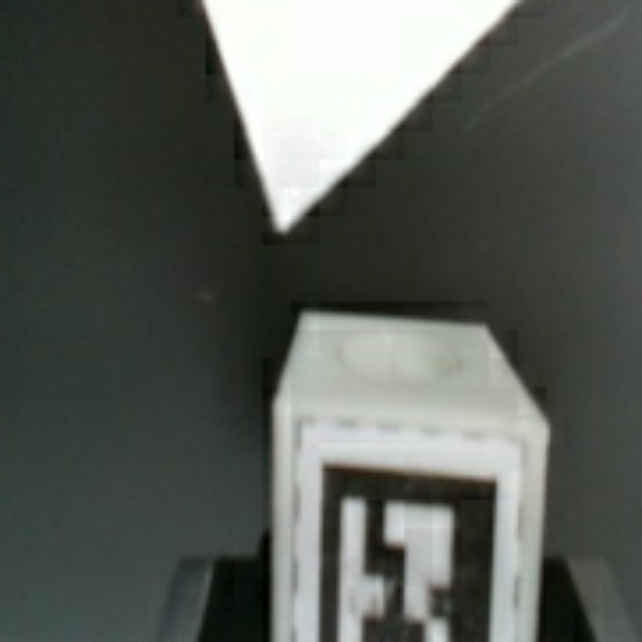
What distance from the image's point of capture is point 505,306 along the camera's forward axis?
0.092m

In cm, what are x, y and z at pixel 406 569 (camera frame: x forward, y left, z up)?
(6.4, -1.0, -1.6)

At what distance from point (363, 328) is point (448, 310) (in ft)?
0.052

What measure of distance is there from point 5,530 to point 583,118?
10.6 centimetres

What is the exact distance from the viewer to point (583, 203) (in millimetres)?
89

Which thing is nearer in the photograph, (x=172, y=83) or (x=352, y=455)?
(x=352, y=455)

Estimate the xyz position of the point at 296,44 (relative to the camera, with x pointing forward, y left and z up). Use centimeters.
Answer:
(8.9, 0.4, 2.5)

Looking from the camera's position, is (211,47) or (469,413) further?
(211,47)

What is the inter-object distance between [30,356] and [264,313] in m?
0.040

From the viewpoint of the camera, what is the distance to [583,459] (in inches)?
3.69

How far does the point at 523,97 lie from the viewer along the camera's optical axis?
0.286 ft

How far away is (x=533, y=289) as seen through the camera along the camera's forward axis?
0.091 metres

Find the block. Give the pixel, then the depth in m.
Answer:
(406,491), 0.063 m

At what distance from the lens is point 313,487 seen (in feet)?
0.209

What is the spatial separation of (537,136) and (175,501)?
0.230 feet

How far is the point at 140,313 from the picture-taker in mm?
96

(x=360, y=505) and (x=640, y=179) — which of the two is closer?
(x=360, y=505)

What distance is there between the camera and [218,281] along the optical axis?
9.5cm
